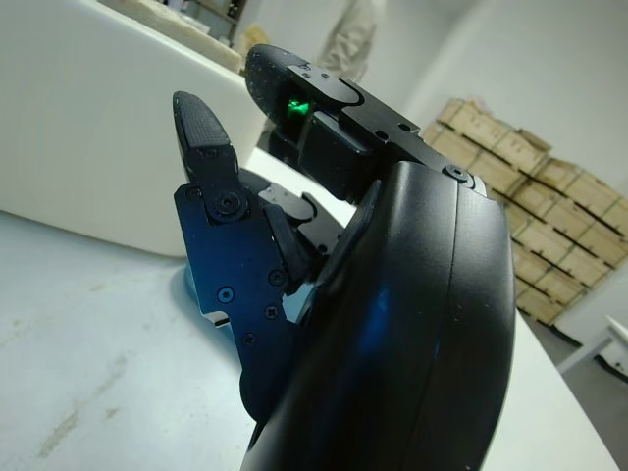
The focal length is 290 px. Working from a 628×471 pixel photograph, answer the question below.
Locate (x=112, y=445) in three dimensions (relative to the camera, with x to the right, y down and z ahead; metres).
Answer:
(-0.108, 0.122, 0.163)

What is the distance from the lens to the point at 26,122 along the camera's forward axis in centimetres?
20.1

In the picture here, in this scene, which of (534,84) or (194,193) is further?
(534,84)

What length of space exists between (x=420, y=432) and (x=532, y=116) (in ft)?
12.04

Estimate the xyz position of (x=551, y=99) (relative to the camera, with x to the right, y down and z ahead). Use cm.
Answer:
(232.3, -122.4, 271.0)

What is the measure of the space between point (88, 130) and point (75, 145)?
0.02 metres

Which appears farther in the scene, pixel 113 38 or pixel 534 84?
pixel 534 84

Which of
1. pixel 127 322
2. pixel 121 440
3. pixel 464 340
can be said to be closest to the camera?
pixel 464 340

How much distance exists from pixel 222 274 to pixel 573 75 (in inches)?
150.69

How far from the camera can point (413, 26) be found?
3.07 metres

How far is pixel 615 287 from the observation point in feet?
8.80

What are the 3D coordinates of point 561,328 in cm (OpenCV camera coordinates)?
(252.8, 96.0, 284.1)

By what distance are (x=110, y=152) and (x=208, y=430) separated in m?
0.21

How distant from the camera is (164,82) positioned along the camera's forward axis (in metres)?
0.20

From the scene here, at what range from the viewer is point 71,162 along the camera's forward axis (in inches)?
8.72

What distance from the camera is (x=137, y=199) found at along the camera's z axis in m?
0.25

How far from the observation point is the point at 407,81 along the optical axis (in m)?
3.21

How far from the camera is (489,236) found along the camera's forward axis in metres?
0.07

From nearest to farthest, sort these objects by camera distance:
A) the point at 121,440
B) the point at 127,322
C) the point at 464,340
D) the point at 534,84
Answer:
the point at 464,340
the point at 121,440
the point at 127,322
the point at 534,84

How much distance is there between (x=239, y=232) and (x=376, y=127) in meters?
0.05

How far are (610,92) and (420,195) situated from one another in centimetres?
390.3

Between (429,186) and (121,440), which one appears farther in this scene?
(121,440)

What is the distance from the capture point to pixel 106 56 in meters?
0.19
